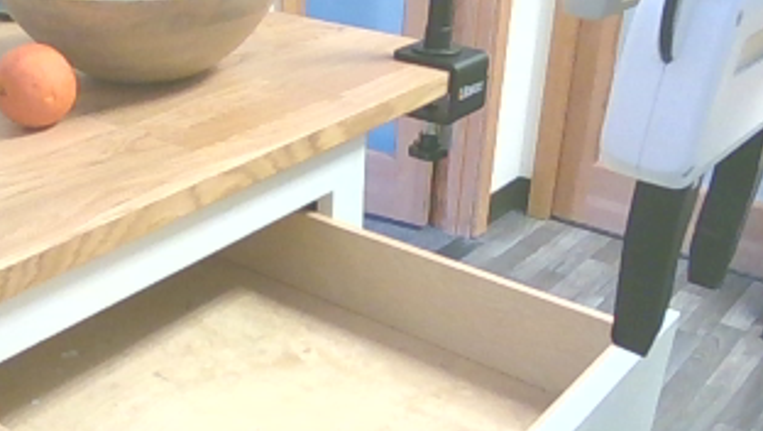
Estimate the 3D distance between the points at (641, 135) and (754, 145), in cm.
14.5
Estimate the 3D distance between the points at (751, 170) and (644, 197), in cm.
10.2
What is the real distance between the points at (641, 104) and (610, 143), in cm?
1.9
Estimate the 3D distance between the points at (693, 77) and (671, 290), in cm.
11.9
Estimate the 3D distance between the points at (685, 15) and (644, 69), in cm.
2.3
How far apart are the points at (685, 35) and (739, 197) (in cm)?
17.0
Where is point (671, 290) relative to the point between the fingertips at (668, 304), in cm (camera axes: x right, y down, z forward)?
-2.1, -0.8, -5.1
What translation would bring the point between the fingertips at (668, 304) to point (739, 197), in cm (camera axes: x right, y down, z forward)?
3.5, -5.4, -0.1
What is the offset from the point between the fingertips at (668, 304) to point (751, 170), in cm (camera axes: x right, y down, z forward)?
3.7, -6.6, -0.9
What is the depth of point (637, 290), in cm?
43.1
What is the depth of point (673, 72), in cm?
34.4
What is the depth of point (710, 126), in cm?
35.7
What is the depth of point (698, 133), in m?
0.349
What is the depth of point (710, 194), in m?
0.485
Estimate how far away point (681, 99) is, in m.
0.344
